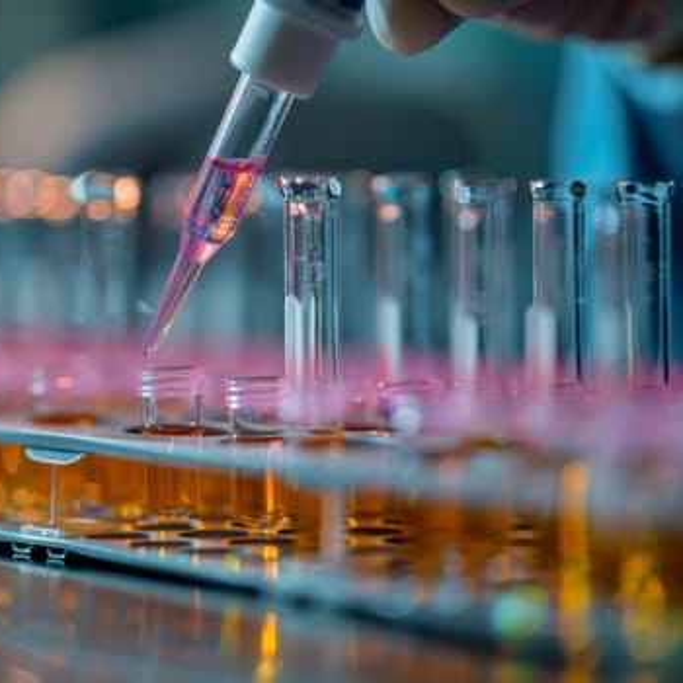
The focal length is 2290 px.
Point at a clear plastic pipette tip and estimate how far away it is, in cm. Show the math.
Pixel: (172, 299)
Endpoints: (147, 354), (192, 254)
Apparent size = √((192 − 147)² + (354 − 254)²) = 110 px
Physical size ≈ 2.2 cm
Distance = focal length × physical size ÷ apparent size = 2290 × 2.2 ÷ 110 = 45.8 cm
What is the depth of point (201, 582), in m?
0.429
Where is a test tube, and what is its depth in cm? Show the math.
Pixel: (557, 285)
Endpoints: (551, 389), (559, 180)
Apparent size = √((559 − 551)² + (389 − 180)²) = 209 px
Physical size ≈ 4.5 cm
Distance = focal length × physical size ÷ apparent size = 2290 × 4.5 ÷ 209 = 49.3 cm
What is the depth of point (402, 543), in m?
0.419
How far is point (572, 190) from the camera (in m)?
0.490
